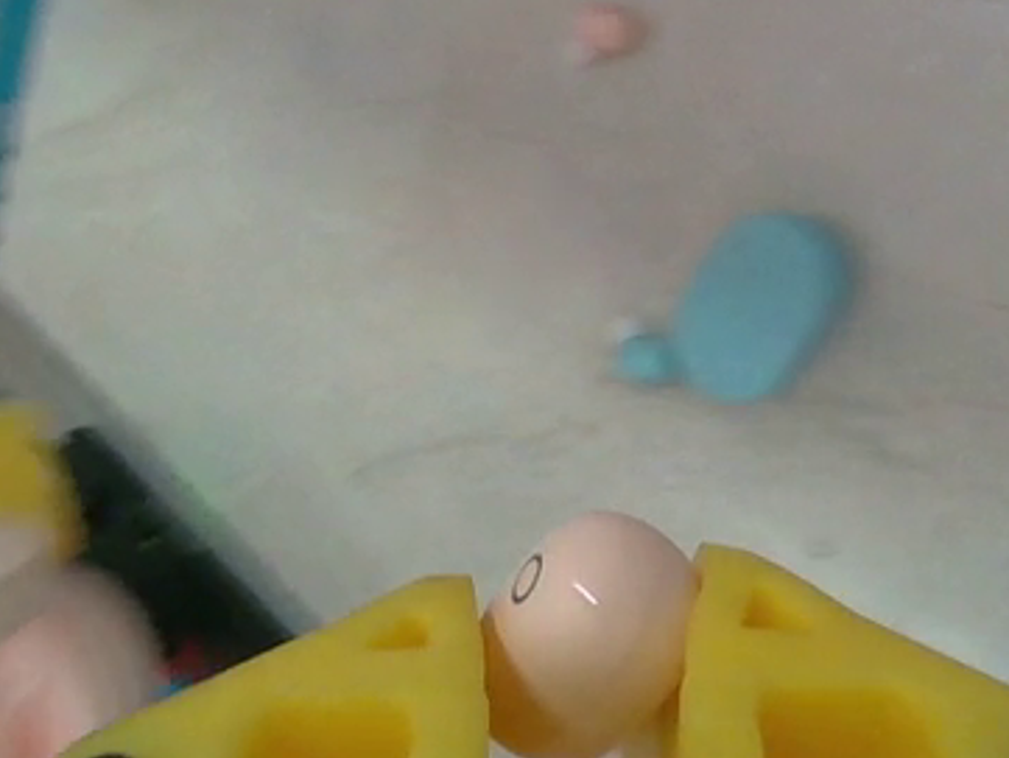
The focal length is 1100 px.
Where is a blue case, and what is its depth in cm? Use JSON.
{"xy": [761, 303], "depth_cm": 31.8}
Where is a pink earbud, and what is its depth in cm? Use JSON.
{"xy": [582, 622], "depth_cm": 7.9}
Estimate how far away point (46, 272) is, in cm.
61.0
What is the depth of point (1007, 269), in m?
0.30
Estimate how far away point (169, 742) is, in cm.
6.4
